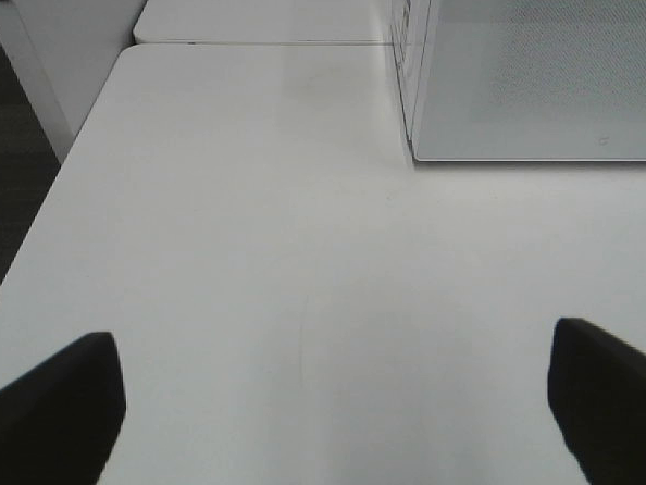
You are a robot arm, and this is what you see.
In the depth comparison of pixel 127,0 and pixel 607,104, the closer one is pixel 607,104.
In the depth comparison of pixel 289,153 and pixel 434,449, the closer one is pixel 434,449.
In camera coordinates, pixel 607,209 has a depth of 49.9 cm.
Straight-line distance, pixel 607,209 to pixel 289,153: 31.1 cm.
